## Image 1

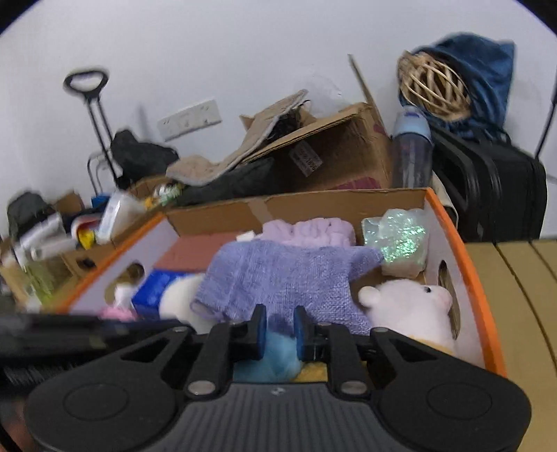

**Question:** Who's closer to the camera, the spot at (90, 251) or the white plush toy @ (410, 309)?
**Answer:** white plush toy @ (410, 309)

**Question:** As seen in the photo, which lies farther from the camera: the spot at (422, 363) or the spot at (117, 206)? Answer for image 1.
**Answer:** spot at (117, 206)

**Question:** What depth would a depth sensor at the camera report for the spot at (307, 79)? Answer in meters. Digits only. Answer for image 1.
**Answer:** 0.638

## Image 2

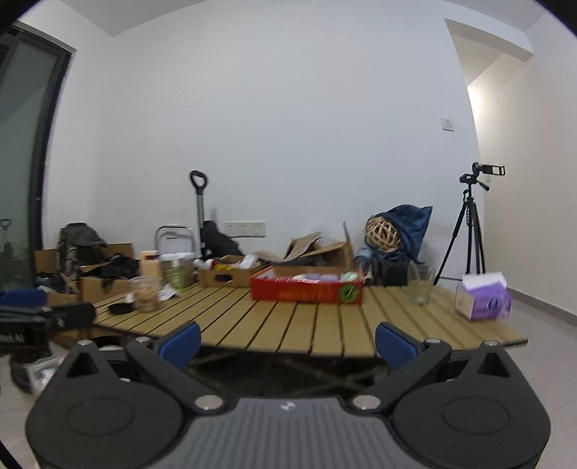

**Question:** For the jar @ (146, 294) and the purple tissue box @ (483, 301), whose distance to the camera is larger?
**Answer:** jar

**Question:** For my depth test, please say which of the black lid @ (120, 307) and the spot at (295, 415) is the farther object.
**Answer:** black lid @ (120, 307)

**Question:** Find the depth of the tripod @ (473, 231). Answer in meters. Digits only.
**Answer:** 1.170

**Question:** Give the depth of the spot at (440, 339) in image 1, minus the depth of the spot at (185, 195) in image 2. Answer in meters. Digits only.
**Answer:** -1.479

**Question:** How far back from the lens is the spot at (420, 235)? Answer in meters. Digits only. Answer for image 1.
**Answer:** 0.190

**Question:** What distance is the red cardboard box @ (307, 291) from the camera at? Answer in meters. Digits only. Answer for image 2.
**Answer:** 0.757

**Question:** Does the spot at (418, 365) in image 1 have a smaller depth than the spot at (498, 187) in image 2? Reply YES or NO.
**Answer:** YES

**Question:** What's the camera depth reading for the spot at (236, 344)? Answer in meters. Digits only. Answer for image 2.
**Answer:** 0.492

